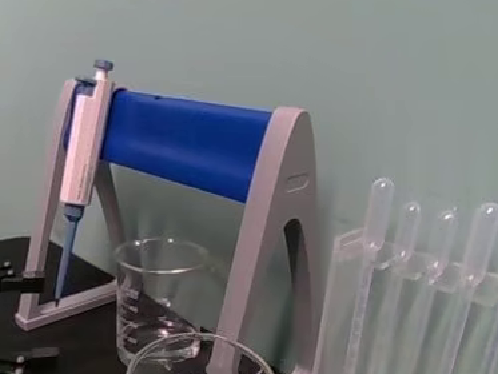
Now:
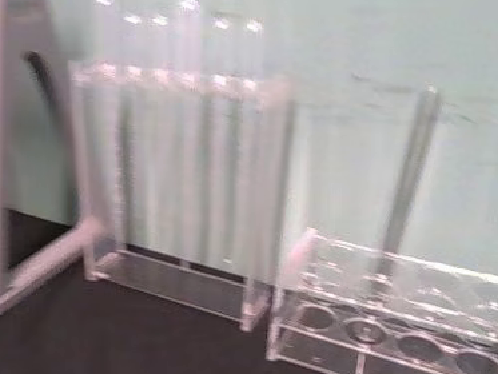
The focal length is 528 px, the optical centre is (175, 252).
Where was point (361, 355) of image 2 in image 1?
out of view
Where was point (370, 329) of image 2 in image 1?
out of view
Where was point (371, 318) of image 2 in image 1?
out of view
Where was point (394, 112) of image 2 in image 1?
out of view
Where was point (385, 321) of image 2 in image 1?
out of view
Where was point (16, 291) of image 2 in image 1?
out of view
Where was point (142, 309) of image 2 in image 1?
out of view
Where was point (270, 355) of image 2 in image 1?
out of view
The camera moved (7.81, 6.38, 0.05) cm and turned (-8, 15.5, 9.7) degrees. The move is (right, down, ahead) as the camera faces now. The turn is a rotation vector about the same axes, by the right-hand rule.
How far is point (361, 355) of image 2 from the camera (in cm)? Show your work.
Match in image 1: out of view, so can't triangulate
Estimated depth ≈ 37.2 cm
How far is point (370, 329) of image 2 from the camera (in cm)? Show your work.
Match in image 1: out of view, so can't triangulate
Estimated depth ≈ 39.1 cm
